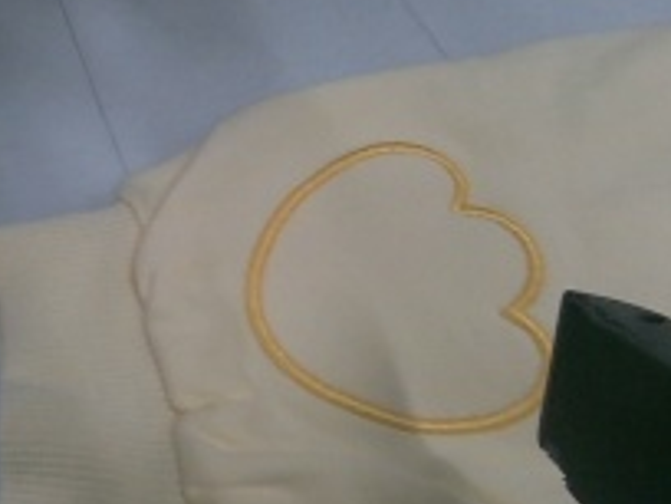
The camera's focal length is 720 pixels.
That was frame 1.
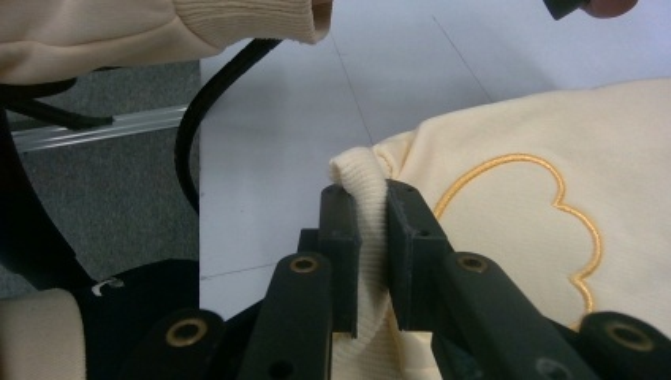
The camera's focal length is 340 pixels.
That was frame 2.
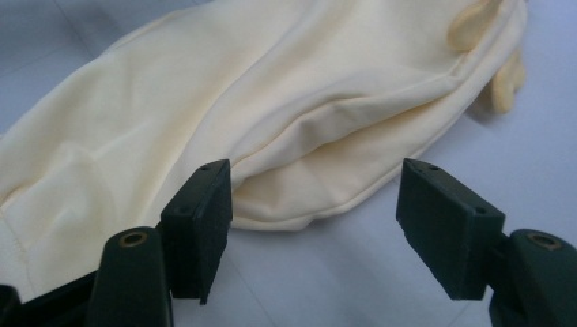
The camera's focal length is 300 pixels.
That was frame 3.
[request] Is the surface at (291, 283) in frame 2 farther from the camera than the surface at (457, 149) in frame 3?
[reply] no
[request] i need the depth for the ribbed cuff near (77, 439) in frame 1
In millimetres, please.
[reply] 113 mm
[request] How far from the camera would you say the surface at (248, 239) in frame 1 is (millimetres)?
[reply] 143 mm
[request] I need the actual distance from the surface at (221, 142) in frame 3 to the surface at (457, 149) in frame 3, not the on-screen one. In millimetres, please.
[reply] 131 mm
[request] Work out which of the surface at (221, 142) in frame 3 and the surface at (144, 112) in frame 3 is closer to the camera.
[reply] the surface at (221, 142) in frame 3
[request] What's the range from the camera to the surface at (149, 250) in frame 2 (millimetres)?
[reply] 881 mm
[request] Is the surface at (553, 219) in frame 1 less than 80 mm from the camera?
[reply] no
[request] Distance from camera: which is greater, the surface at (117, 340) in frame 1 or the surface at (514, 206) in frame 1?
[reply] the surface at (514, 206) in frame 1
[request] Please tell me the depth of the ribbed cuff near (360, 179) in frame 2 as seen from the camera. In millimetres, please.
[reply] 106 mm
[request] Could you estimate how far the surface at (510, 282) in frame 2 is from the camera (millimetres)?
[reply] 66 mm
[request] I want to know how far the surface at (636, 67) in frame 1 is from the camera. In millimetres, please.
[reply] 180 mm
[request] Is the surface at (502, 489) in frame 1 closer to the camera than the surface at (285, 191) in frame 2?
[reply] yes
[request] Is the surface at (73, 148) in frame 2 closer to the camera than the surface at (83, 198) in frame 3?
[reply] no
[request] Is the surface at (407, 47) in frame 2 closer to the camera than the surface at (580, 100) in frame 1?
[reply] no
